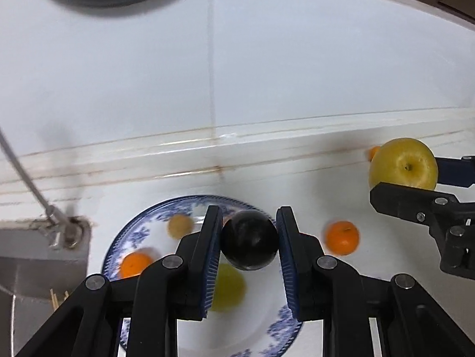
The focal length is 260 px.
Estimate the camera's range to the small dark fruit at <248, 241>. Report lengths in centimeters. Estimated at 10.2 cm.
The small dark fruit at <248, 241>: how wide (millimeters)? Somewhere near 25 mm.
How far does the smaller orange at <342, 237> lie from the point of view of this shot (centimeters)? 25.8 cm from the camera.
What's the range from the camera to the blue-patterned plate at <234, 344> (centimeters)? 19.1 cm from the camera.
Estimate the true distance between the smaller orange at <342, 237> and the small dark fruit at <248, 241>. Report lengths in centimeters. About 19.6 cm, straight-line.
